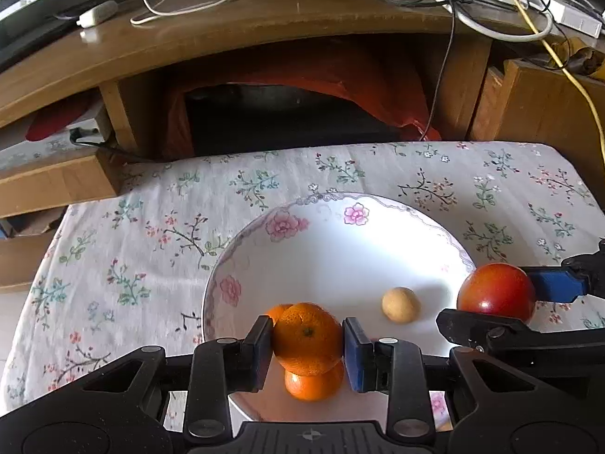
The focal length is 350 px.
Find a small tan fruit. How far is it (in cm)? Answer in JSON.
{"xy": [400, 304], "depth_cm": 20.8}
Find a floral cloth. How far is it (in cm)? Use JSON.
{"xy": [135, 229], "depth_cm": 27.8}
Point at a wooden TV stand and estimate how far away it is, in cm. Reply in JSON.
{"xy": [265, 38], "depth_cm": 24.6}
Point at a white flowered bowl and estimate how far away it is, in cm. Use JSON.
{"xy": [344, 215], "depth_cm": 25.5}
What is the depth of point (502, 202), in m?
0.285
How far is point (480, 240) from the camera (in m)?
0.263
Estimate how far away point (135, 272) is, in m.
0.250
